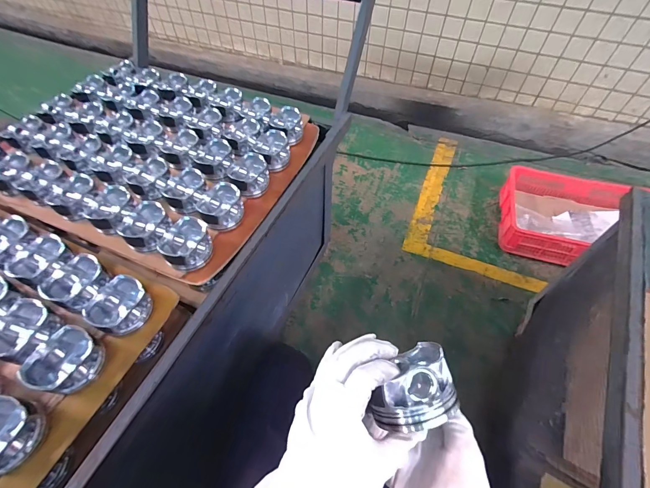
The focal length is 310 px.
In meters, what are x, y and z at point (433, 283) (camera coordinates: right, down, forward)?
(0.445, 0.160, 1.282)

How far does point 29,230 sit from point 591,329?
41.58 inches

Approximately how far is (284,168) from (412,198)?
3.306ft

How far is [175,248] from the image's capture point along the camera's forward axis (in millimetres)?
537

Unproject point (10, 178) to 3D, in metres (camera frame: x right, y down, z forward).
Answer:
(-0.618, -0.128, 0.614)

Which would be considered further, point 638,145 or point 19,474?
point 638,145

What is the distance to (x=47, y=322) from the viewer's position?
450mm

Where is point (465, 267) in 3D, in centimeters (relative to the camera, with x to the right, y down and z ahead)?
(60.1, 10.1, 133.8)

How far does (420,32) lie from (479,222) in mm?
1116

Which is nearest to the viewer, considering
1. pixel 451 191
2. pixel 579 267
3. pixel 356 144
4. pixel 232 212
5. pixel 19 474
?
pixel 19 474

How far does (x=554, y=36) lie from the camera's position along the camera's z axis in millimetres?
1522

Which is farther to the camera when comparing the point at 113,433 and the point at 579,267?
the point at 579,267

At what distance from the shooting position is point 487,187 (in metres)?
1.610

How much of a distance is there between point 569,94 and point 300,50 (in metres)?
1.601

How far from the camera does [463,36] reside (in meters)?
1.658

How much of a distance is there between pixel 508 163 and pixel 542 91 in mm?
462

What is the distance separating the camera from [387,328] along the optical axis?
3.919 ft

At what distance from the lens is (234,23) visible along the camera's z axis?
6.863ft

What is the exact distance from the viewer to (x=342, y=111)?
0.798 meters

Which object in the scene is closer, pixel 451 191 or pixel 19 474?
pixel 19 474

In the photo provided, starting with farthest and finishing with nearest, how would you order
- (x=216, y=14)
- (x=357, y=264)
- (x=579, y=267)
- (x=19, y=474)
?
(x=216, y=14), (x=357, y=264), (x=579, y=267), (x=19, y=474)

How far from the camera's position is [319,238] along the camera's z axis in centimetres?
106.8

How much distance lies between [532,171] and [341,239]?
36.04 inches
